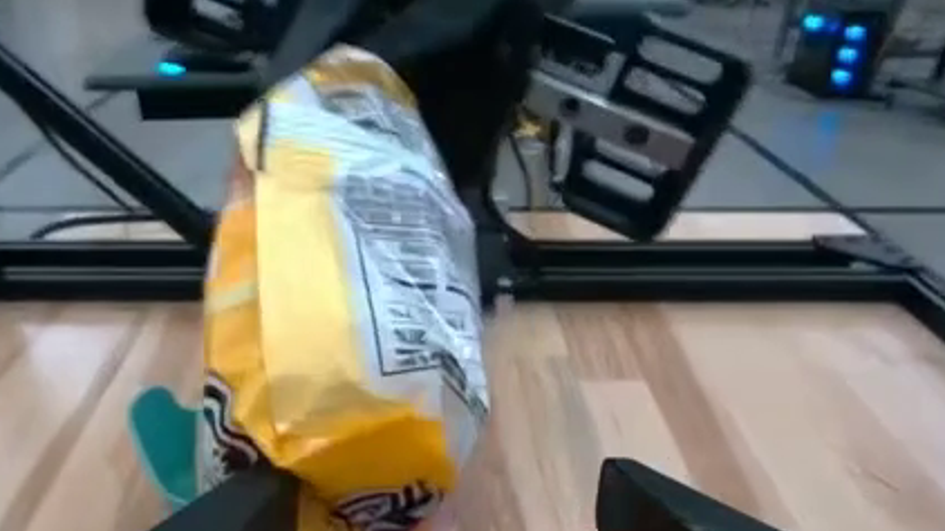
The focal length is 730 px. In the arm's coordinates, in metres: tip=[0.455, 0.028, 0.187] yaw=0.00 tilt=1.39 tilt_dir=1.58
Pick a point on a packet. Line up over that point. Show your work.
Packet: pixel (348, 339)
Going straight down, the gripper lands at: (454, 485)
Offset right in the picture ≈ -0.015 m
Offset up in the picture ≈ 0.002 m
Picture right, in the arm's axes = (cos(yaw), sin(yaw)) = (cos(0.00), sin(0.00)) = (1.000, 0.000)
Picture up, in the arm's axes = (-sin(yaw), cos(yaw)) = (0.000, 1.000)
Move = offset right * picture right + offset up * picture up = -0.015 * (1.000, 0.000) + 0.002 * (0.000, 1.000) = (-0.015, 0.002) m
Goal = tip + move = (0.455, 0.028) + (-0.015, 0.002) = (0.440, 0.030) m
Distance to move = sqrt((-0.015)^2 + 0.002^2) = 0.015 m
Lined up before moving (within 0.02 m)? 0.015 < 0.02, so yes
